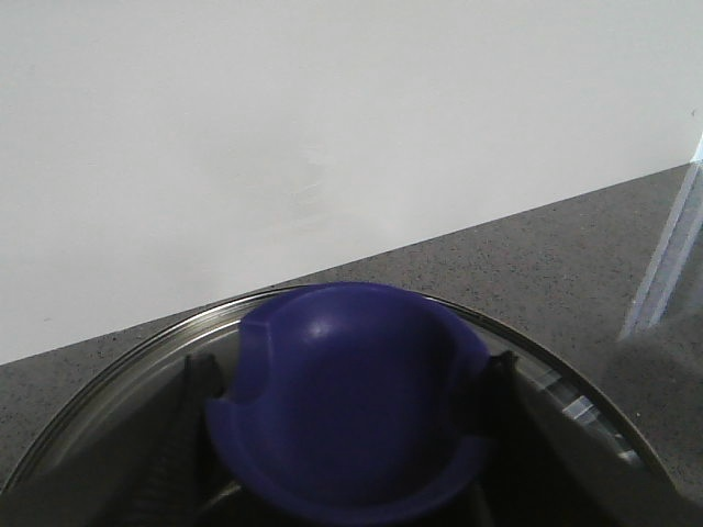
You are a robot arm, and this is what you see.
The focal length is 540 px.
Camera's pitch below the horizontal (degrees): 38°
